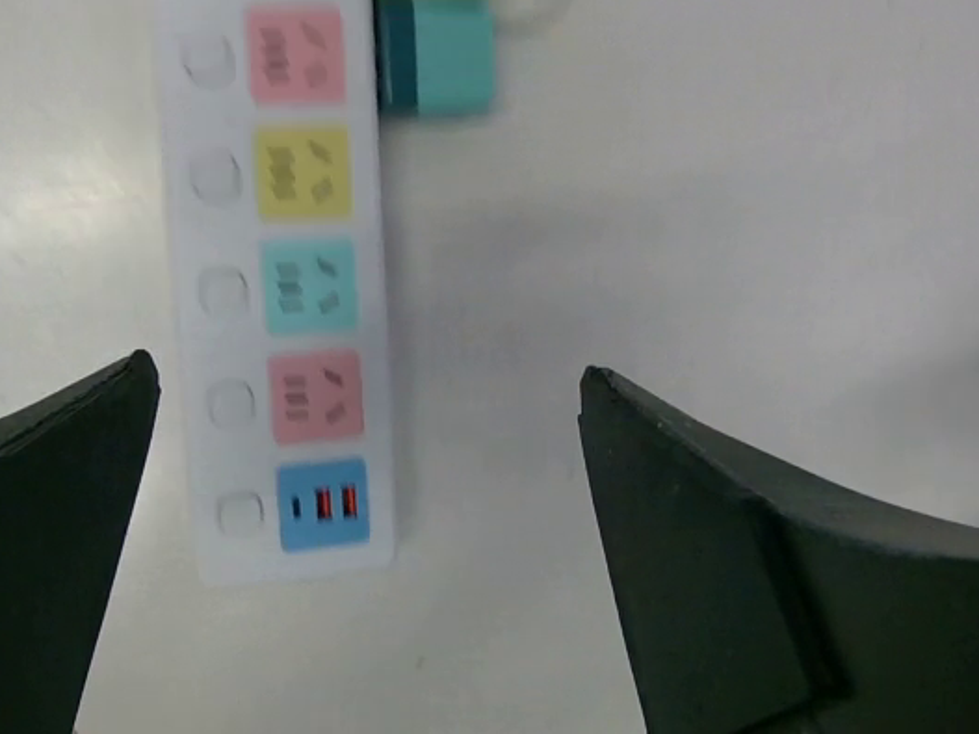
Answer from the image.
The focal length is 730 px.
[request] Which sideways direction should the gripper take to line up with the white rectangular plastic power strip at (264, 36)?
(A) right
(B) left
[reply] (B) left
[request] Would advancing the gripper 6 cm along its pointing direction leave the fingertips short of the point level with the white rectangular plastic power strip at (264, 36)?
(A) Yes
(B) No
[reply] (A) Yes
